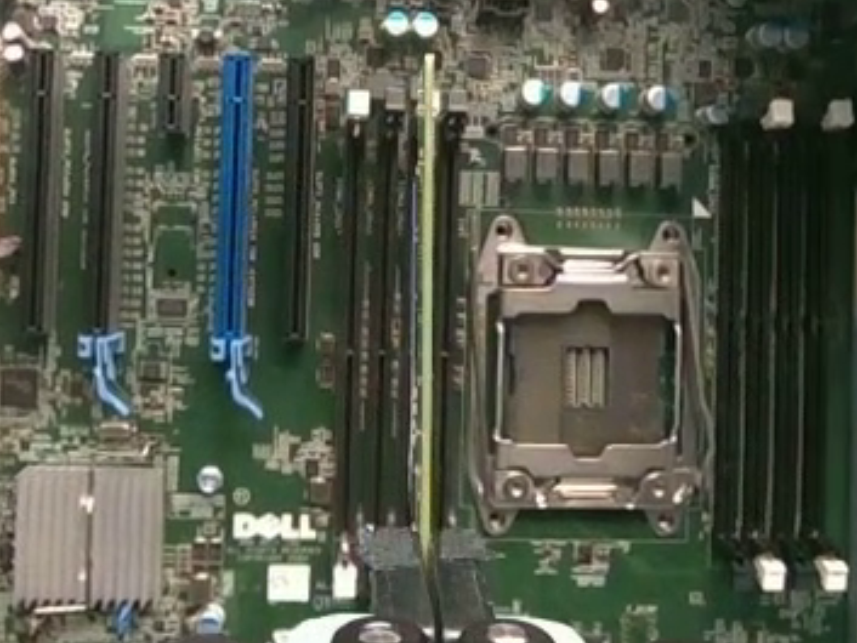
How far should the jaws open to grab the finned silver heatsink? 4.4 centimetres.
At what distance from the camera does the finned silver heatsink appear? 29.8 centimetres.
